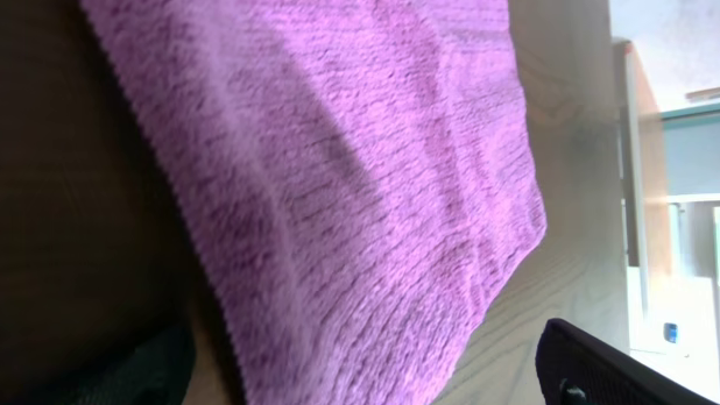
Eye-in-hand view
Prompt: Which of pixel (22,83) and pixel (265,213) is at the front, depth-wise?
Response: pixel (22,83)

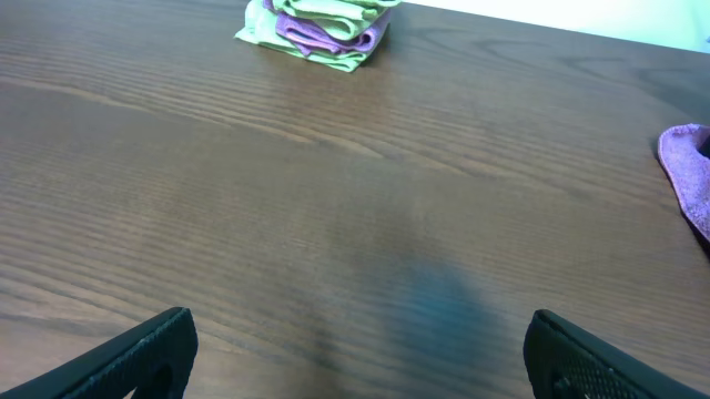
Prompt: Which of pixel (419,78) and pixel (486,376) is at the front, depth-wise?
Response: pixel (486,376)

